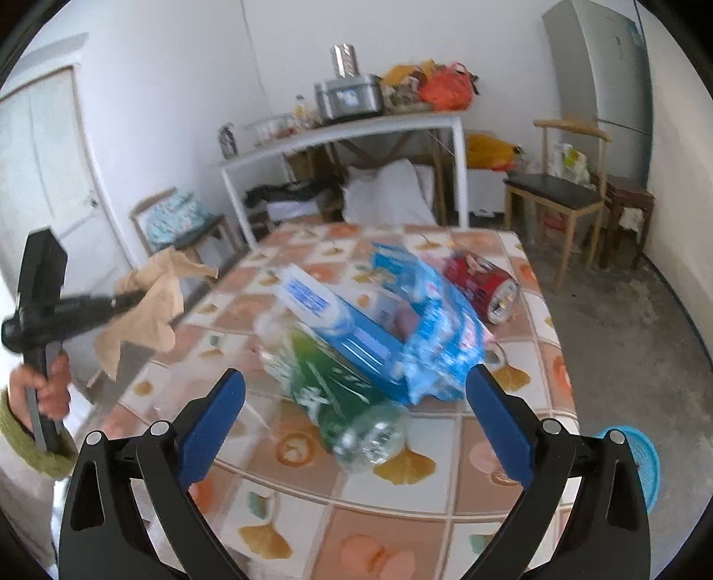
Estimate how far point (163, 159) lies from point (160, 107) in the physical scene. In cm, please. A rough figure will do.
About 41 cm

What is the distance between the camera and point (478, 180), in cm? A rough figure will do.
About 154 cm

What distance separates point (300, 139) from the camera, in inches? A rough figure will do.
About 39 in

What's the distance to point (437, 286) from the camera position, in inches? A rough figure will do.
About 9 in

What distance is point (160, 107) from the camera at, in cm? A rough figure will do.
About 117 cm

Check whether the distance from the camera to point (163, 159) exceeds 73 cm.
Yes

